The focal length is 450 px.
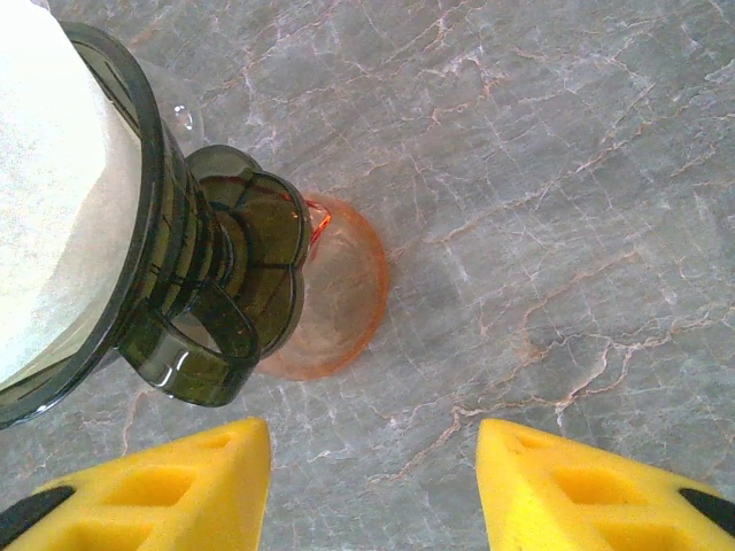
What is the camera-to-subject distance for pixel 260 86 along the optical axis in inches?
12.06

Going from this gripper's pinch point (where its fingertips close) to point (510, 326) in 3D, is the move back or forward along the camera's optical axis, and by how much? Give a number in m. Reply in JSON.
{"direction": "forward", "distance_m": 0.127}

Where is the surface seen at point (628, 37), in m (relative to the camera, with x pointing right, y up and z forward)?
(0.128, 0.117, 0.222)

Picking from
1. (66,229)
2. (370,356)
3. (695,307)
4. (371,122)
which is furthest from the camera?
(371,122)

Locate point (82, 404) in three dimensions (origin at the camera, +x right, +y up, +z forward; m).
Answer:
(-0.209, -0.096, 0.320)

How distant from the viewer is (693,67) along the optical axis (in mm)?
209

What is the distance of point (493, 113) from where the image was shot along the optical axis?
0.792ft

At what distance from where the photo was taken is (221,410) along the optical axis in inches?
10.81

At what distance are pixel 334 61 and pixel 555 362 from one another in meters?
0.222

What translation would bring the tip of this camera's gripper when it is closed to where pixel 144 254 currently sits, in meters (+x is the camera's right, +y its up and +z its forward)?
(-0.050, 0.039, 0.004)

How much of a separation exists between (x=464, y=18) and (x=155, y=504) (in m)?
0.275

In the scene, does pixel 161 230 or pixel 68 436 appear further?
pixel 68 436

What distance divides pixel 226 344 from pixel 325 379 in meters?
0.134

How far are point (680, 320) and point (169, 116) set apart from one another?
0.349 m

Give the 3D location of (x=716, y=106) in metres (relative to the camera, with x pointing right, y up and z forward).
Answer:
(0.157, 0.075, 0.203)

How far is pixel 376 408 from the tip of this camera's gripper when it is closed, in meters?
0.151

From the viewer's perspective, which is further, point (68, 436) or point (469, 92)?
point (68, 436)

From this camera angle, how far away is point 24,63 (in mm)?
89

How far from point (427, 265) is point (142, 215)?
0.165 metres

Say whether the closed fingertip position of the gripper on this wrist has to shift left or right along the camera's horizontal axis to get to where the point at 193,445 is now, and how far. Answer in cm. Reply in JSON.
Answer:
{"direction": "left", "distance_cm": 3.1}

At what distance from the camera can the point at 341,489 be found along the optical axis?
0.783 feet

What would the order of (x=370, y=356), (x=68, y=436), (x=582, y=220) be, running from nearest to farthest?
1. (x=582, y=220)
2. (x=370, y=356)
3. (x=68, y=436)

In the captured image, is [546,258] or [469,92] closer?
[546,258]

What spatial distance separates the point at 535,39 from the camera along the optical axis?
23.9 cm

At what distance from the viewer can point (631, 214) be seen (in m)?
0.208

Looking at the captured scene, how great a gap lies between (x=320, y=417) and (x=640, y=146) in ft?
0.701

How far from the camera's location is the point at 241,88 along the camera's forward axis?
0.313 m
